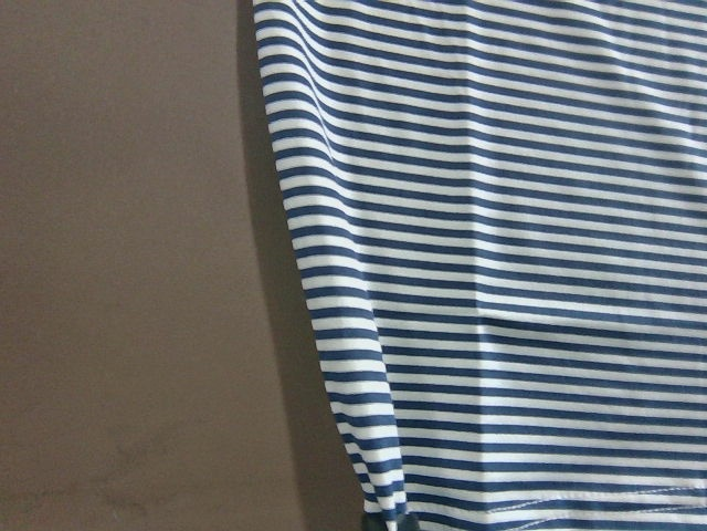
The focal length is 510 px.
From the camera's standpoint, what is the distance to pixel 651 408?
0.199 meters

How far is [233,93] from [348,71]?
0.144 feet

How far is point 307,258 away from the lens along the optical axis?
0.548 ft

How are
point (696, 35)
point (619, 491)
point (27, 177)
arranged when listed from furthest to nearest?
point (696, 35), point (619, 491), point (27, 177)

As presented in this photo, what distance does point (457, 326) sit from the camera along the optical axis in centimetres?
18.9

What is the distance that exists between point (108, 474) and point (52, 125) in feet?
0.387

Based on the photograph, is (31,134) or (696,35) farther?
(696,35)

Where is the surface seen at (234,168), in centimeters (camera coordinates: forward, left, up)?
(18.1, 4.2, 3.5)

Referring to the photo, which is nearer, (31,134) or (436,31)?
(31,134)

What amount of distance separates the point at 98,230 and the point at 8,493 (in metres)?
0.089

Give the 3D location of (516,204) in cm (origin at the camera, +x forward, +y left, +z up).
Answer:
(19.9, -6.3, 2.5)

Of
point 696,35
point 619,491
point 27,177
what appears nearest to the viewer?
point 27,177

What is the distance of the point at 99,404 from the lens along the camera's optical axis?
16.9 cm

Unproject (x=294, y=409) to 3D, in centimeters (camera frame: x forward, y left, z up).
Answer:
(17.8, 2.1, -4.9)

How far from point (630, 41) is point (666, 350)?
0.422 ft

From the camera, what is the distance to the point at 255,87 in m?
0.184

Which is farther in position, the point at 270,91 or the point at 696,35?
the point at 696,35

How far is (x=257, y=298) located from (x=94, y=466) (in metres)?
0.075

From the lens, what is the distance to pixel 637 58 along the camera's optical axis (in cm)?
21.5

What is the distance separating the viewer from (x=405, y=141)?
195 mm

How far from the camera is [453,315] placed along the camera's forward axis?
0.189m

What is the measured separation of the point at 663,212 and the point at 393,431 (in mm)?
145

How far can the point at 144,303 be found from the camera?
174mm
